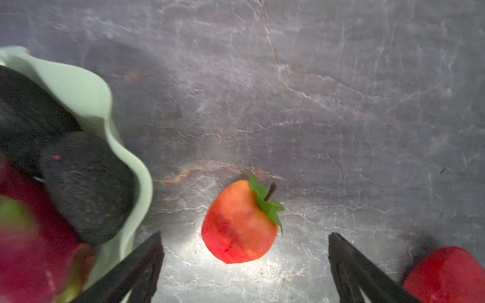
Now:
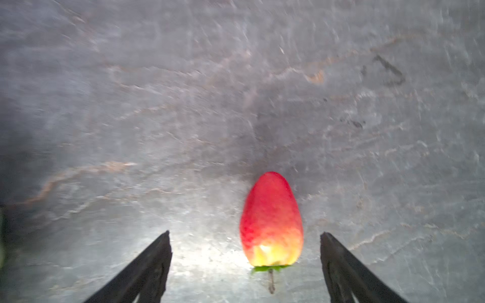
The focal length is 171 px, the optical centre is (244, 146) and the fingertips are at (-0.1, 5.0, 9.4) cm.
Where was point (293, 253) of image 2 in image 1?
out of view
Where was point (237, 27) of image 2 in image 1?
[441, 56]
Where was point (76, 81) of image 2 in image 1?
[239, 70]
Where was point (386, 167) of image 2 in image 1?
out of view
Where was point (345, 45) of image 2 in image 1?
out of view
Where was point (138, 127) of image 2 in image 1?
[295, 139]
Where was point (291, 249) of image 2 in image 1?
out of view
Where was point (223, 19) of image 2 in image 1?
[427, 42]
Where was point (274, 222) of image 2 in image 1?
out of view
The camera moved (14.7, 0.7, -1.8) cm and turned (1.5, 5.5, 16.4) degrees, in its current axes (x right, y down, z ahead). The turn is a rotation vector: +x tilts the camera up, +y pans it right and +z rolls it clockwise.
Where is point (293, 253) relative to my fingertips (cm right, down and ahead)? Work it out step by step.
Match in image 1: out of view, so can't triangulate
Depth ≈ 13.6 cm
Right of the camera ≈ 4.0 cm
Down from the camera ≈ 8.0 cm
Offset = (right, down, depth) − fingertips = (4.0, 8.0, 13.6) − (-0.1, 5.0, 9.4) = (4.1, 3.0, 4.2) cm
Between the fingers? no
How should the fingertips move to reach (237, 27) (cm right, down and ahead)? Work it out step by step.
Match in image 1: (441, 56)
Lens distortion: small
Corrected for the turn = (441, 56) rotated by (-1.5, -5.5, -16.4) degrees = (376, 25)
Parallax in x = 376 − 237 = 139 px
Pixels from centre = 376 − 244 = 132 px
Depth = (focal length × move right − pixels from centre × move ahead) / parallax = (171 × 14.7 − 132 × (-1.8)) / 139 = (2513.7 − (-237.6)) / 139 = 2751.3 / 139 = 19.8 cm
Right of the camera ≈ -0.9 cm
Down from the camera ≈ -13.0 cm
Offset = (right, down, depth) − fingertips = (-0.9, -13.0, 19.8) − (-0.1, 5.0, 9.4) = (-0.8, -18.0, 10.4) cm
Between the fingers? no
